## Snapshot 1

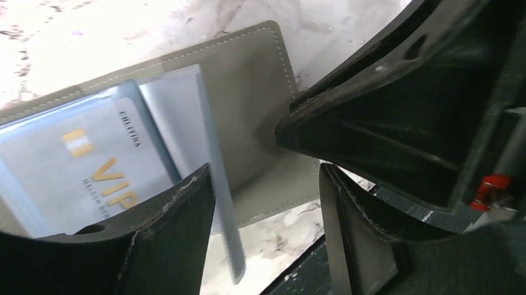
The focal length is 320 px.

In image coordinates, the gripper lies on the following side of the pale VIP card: right.
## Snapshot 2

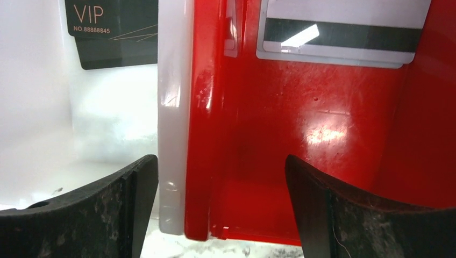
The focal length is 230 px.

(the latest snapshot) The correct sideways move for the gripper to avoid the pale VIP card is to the left.
